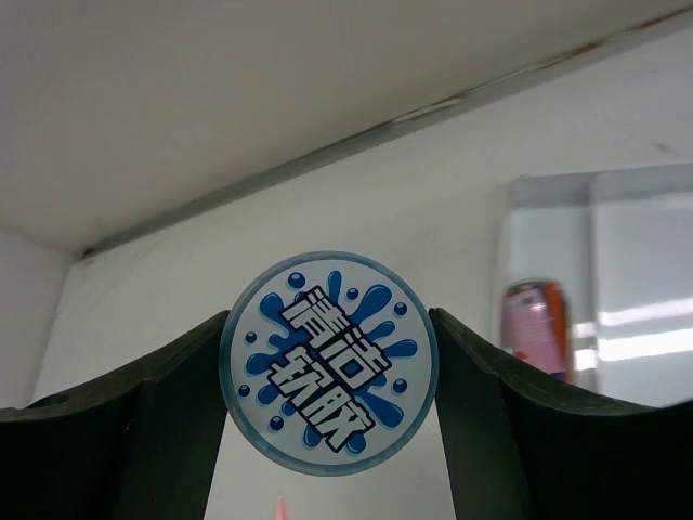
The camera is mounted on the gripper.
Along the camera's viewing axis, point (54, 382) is 24.2 in out.
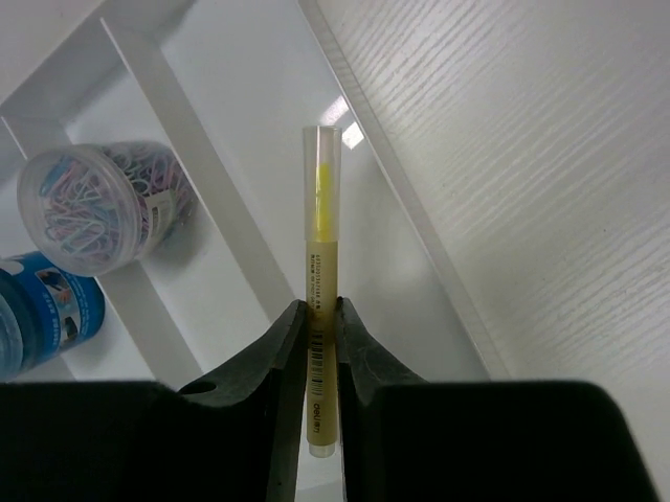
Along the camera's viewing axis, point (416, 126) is 7.1 in out.
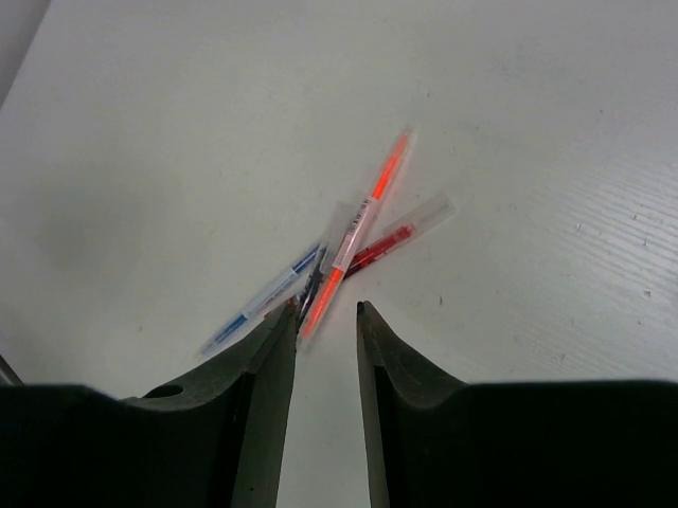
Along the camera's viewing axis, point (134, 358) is 12.8 in out.
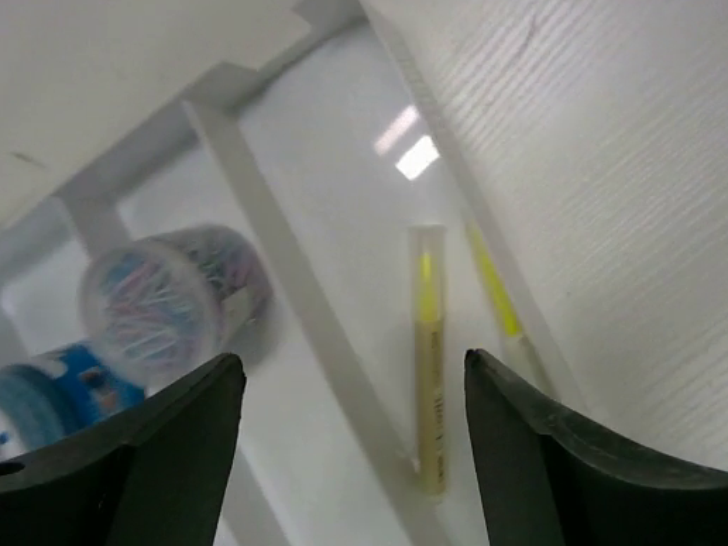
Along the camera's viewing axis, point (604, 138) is 7.9 in out.
